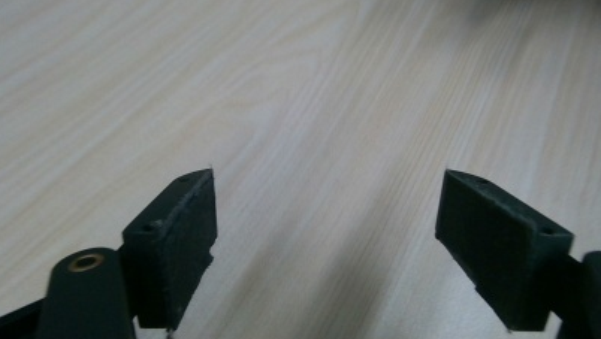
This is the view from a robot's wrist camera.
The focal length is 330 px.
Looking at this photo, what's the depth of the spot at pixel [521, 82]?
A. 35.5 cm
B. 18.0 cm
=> B
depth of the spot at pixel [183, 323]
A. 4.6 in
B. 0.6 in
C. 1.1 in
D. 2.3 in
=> A
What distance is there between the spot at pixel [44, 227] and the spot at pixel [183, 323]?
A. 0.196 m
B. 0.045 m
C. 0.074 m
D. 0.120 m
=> C
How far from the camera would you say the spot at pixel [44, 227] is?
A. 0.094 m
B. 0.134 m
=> B
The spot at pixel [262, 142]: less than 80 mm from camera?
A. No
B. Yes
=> A
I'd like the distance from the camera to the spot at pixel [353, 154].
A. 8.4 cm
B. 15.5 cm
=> B
